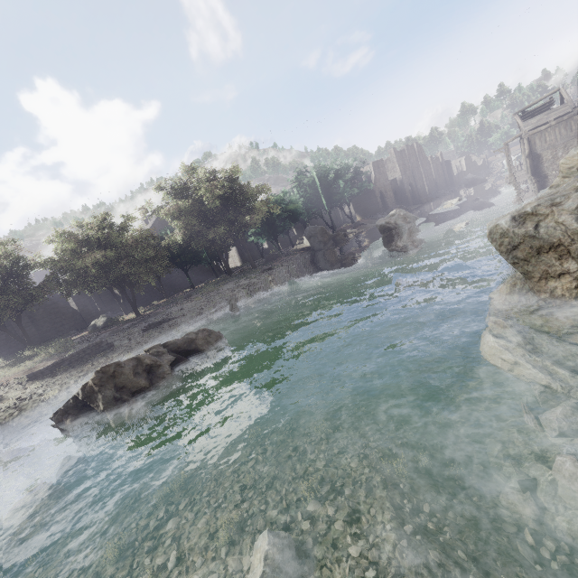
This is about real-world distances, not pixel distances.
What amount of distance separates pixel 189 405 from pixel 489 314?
954 cm

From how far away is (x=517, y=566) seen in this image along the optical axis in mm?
3645

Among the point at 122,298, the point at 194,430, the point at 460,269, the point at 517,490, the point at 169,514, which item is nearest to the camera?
the point at 517,490

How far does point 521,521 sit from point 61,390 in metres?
16.7

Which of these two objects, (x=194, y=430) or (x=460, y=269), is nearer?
(x=194, y=430)

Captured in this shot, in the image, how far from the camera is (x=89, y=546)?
5.68m

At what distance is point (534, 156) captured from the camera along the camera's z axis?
37625 millimetres

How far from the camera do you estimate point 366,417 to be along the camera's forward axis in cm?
655

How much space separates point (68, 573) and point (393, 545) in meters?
5.89

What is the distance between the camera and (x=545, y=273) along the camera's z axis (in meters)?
6.27

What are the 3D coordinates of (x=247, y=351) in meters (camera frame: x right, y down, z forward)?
(-1.69, 2.58, 11.86)

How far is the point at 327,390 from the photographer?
815cm

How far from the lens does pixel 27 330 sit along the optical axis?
27656 mm

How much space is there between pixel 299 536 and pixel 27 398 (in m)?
14.7

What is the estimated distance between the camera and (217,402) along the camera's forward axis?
9.77m

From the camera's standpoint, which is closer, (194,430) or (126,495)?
(126,495)

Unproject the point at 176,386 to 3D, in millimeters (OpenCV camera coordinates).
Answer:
(-3854, 3359, 9906)

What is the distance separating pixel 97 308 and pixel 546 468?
44.2 meters

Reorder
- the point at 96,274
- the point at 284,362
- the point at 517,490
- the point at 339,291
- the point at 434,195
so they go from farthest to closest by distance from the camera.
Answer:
the point at 434,195 → the point at 96,274 → the point at 339,291 → the point at 284,362 → the point at 517,490

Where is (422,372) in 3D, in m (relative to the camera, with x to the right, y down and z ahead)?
(3.59, 2.25, 7.78)

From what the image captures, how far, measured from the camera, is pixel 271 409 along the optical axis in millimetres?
8000

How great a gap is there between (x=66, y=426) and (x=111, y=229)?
1738 centimetres
